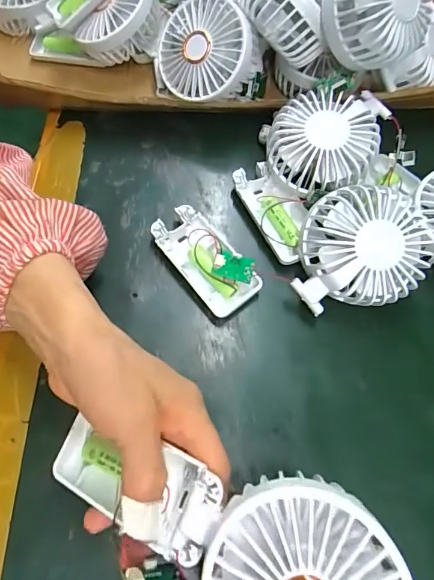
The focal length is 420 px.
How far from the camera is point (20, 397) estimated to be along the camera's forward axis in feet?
0.952

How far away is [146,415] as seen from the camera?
202mm

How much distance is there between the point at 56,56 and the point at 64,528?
16.11 inches

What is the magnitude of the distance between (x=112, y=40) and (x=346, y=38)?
0.200 m

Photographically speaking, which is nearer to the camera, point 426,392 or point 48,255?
point 48,255

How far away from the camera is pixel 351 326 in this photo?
1.080ft

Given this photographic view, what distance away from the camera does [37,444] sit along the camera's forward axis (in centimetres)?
28.5

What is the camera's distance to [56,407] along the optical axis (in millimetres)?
295

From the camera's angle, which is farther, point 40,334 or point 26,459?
point 26,459

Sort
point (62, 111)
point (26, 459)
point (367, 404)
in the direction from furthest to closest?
point (62, 111), point (367, 404), point (26, 459)

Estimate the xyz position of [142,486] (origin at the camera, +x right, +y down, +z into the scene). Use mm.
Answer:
(-34, 84, 199)

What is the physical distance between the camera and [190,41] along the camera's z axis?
0.324m

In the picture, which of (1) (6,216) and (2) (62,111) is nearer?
(1) (6,216)

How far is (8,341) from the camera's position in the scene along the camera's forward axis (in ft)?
0.975

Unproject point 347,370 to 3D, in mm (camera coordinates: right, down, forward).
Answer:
(91, 53, 316)

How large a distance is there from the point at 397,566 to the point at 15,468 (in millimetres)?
217

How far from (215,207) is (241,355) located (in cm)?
12.6

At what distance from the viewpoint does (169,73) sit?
1.154ft

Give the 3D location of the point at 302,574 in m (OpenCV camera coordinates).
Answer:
(0.034, 0.114, 0.195)

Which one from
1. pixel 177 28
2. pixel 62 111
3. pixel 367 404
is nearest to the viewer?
pixel 367 404

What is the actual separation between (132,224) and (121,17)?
189 mm

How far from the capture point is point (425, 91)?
362 millimetres

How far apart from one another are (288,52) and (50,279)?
259mm
